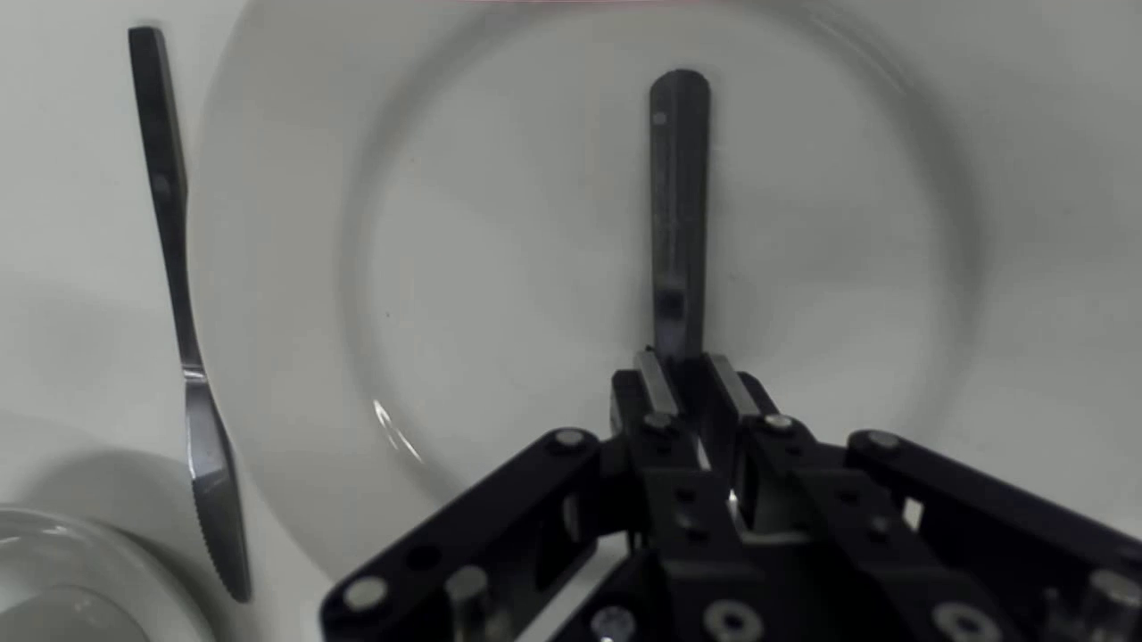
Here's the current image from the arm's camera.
the fork span - 7.8 centimetres
the fork aperture needed - 1.5 centimetres
the fork distance from lens - 16.5 centimetres
est. distance the saucer @ [117, 575] to the knife @ [167, 196] - 14.7 centimetres
the saucer observed depth - 23.4 centimetres
